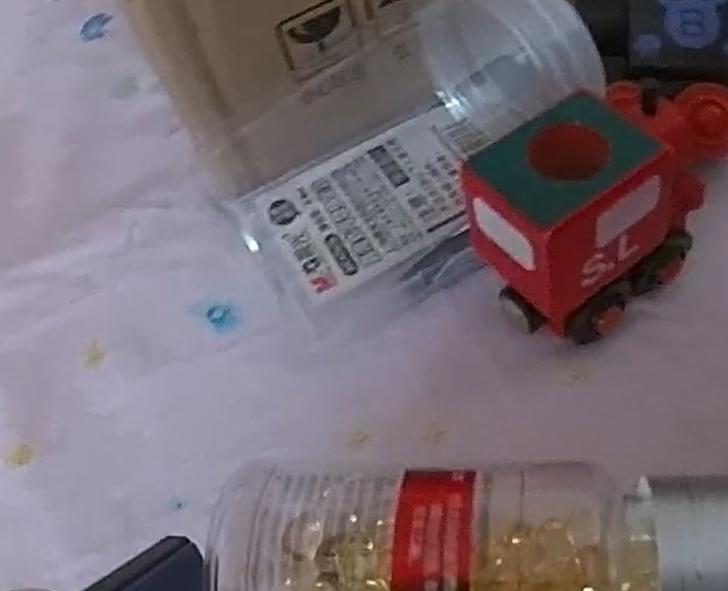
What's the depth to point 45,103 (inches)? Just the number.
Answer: 11.5
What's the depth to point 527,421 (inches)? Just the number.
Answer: 6.9
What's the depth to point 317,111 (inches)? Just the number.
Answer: 8.6
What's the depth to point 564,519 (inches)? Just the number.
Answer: 4.7
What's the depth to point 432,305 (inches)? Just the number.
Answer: 7.8
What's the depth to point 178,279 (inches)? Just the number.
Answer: 8.8
